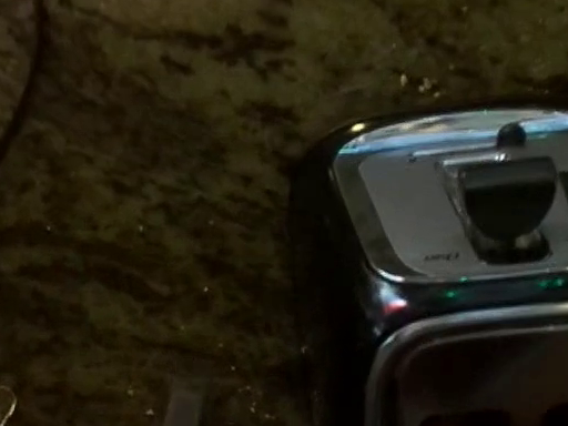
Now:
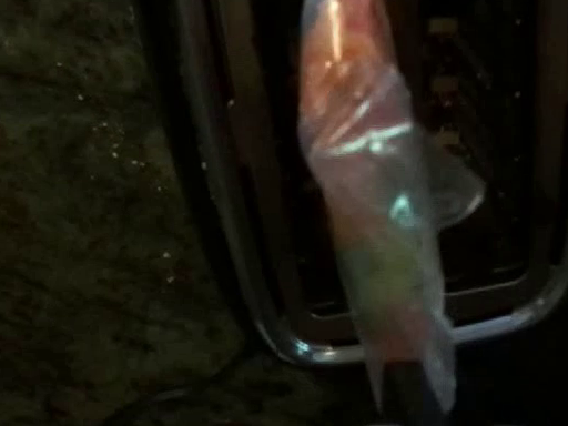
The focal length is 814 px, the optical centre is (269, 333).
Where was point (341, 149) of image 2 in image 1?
moved
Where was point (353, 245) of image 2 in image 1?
moved
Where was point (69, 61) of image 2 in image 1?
[228, 343]
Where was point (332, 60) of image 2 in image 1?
out of view
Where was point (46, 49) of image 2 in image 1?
[212, 334]
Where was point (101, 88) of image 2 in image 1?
[250, 363]
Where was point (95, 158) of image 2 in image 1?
[236, 410]
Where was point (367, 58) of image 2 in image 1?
out of view
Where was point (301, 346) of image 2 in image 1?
out of view
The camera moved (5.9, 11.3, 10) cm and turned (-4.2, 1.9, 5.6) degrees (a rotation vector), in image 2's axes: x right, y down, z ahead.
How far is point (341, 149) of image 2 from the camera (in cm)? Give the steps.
In image 1: it moved, so can't triangulate
Depth by eye ≈ 15.7 cm
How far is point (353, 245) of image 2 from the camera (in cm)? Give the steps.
In image 1: it moved, so can't triangulate
Depth by eye ≈ 15.9 cm
